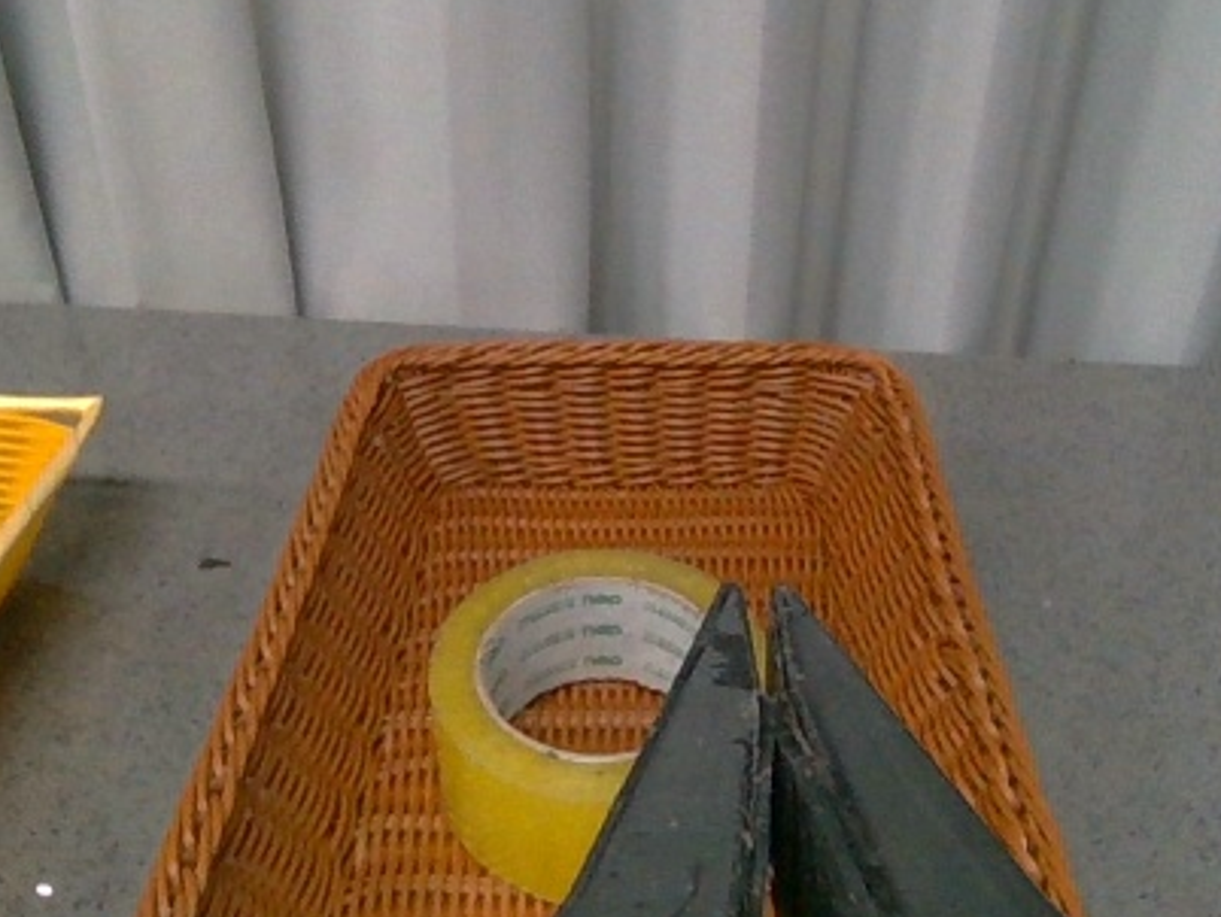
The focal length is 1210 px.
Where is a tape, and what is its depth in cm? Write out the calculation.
Location: (566, 617)
Edges: (464, 843), (607, 551)
Apparent size = √((607 − 464)² + (843 − 551)²) = 325 px
True size ≈ 10.7 cm
Depth = focal length × true size ÷ apparent size = 1210 × 10.7 ÷ 325 = 39.8 cm
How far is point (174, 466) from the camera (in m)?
0.583
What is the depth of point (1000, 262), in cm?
67.3
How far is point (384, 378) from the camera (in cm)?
52.5
